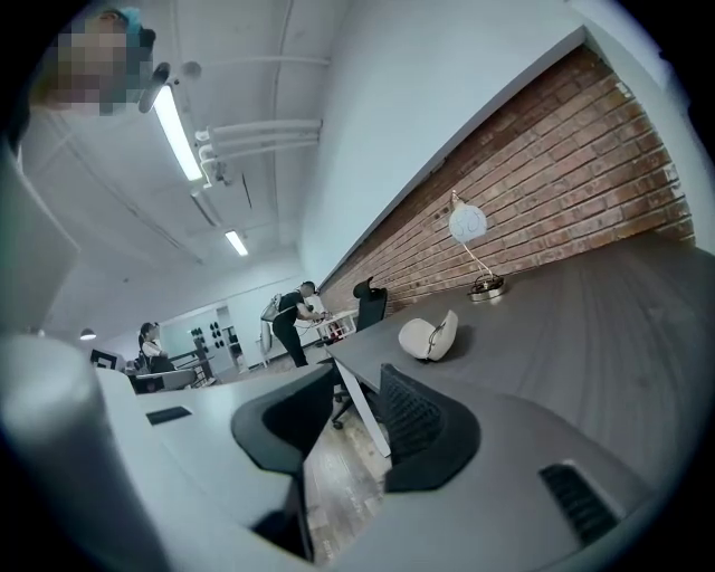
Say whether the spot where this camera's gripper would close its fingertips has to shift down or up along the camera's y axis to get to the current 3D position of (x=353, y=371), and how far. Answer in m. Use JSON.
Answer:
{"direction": "down", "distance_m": 0.194}

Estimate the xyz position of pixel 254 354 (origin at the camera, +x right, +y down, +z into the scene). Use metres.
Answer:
(-2.809, 2.004, 4.042)

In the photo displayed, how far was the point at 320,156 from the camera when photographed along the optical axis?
1.752 m

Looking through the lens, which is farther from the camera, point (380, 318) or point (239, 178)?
point (239, 178)

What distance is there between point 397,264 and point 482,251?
73.2 centimetres

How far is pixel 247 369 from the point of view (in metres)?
3.950

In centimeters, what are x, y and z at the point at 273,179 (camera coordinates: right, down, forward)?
(-137.8, -173.6, 239.3)

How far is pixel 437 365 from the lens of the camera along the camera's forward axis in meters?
0.302

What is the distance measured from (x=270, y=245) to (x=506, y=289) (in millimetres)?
5248

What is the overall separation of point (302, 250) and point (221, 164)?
301.9cm

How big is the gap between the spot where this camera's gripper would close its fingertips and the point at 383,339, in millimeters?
540

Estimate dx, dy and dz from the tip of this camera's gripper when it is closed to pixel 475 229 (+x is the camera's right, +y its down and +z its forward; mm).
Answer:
(404, -229, 367)

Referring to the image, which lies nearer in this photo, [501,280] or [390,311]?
[501,280]

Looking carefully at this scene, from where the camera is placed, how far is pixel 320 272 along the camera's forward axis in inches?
133.28

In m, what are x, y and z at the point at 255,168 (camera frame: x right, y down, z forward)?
(-1.516, -1.738, 2.031)

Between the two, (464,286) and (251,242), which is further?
(251,242)

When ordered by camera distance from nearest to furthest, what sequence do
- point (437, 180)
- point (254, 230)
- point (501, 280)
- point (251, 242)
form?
1. point (501, 280)
2. point (437, 180)
3. point (254, 230)
4. point (251, 242)

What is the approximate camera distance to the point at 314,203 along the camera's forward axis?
7.960ft

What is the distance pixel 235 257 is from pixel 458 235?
18.002 feet

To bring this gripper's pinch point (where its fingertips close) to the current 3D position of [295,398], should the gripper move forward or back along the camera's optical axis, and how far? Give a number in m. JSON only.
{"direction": "back", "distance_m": 0.043}

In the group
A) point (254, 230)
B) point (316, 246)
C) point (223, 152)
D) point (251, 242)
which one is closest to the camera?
point (223, 152)

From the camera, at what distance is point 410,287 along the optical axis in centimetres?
134.7

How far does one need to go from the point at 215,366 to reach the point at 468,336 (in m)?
5.942

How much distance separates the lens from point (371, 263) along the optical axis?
178.8cm

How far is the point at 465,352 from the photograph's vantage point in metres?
0.298

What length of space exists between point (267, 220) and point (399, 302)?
11.359ft

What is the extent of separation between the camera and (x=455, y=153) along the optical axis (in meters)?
0.671
